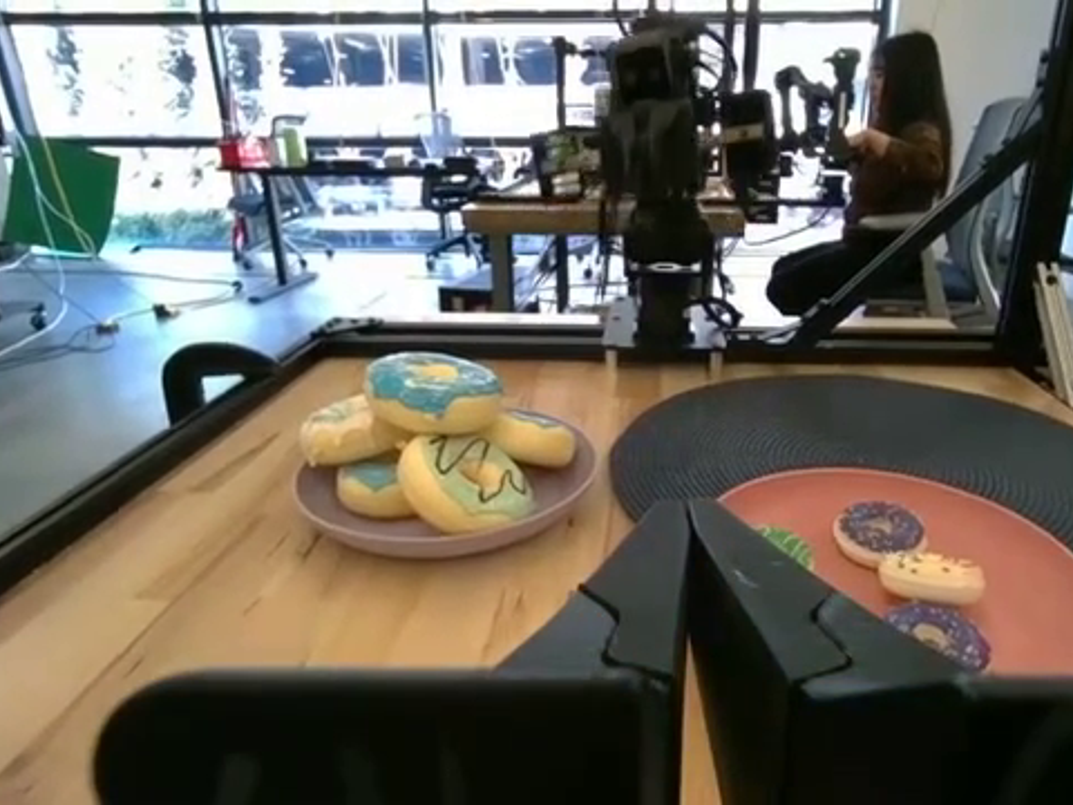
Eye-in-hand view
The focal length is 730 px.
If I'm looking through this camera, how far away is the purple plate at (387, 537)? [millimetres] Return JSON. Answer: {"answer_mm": 397}
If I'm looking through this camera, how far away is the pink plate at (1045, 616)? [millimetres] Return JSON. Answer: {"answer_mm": 347}
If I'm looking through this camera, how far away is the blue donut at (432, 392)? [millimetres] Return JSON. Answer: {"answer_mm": 420}
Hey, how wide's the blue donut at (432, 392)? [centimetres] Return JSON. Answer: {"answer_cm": 7.6}
